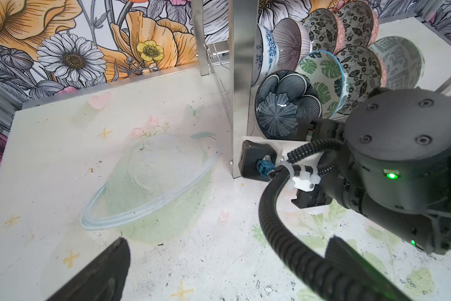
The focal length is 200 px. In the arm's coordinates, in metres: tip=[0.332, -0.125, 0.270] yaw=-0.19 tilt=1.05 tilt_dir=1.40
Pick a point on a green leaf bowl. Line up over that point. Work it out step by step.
Green leaf bowl: pixel (321, 79)
Where the gripper would land: (233, 270)
Gap right in the image ≈ 0.178 m
Gap up in the image ≈ 0.293 m
Image right, in the arm's axes = (cos(yaw), sin(yaw)) = (cos(-0.19), sin(-0.19)) = (0.982, -0.189)
Image up, in the arm's axes = (-sin(yaw), cos(yaw)) = (0.189, 0.982)
Move = gap right * image right + gap up * image up = 0.178 * (0.982, -0.189) + 0.293 * (0.189, 0.982) = (0.230, 0.254) m
New position = tip + move = (0.332, -0.125) + (0.230, 0.254) = (0.562, 0.129) m
Length of the move = sqrt(0.230^2 + 0.254^2) = 0.343 m
Lined up already (within 0.02 m)? 0.343 >= 0.02, so no
